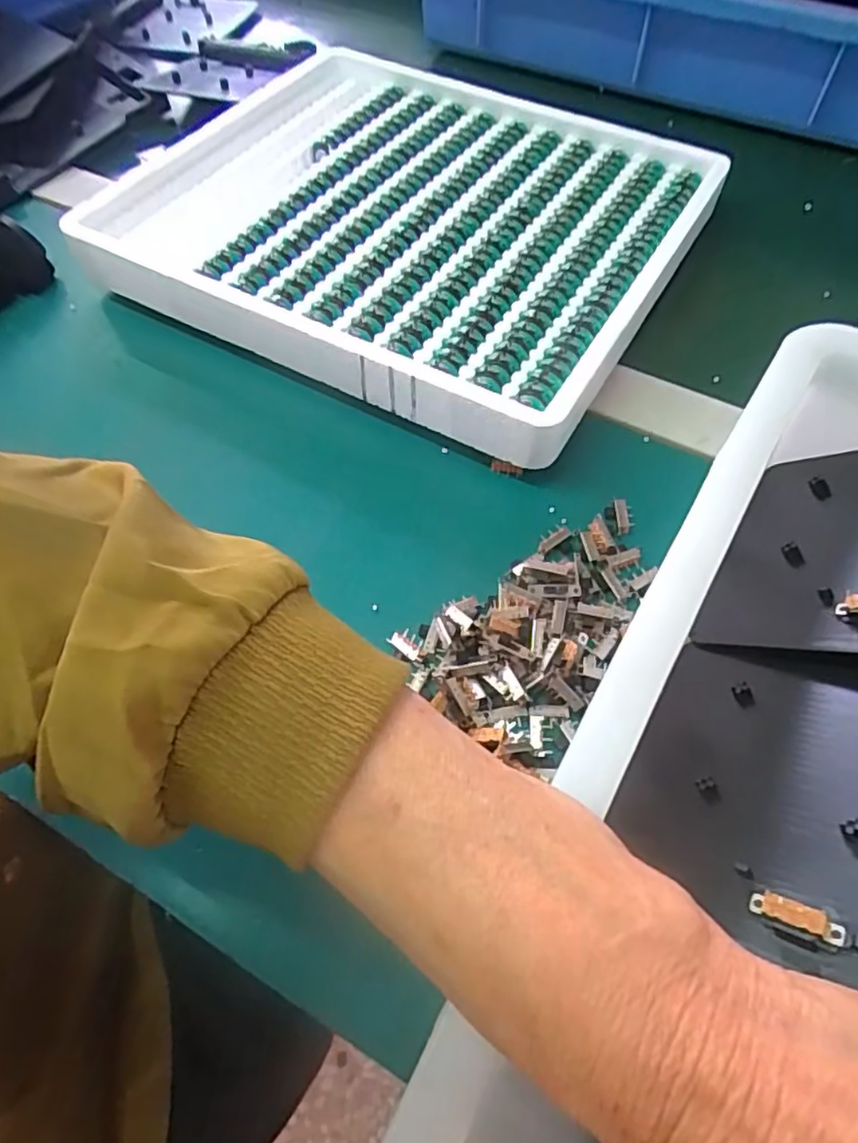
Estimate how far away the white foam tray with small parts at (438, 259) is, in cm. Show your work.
Edges: (66, 213), (573, 434)
Physical size ≈ 33.8 cm
Size in pixels = √((573 − 66)² + (434 − 213)²) = 553 px
Focal length ≈ 640 px
Distance = focal length × physical size / size in pixels = 640 × 33.8 / 553 = 39.1 cm
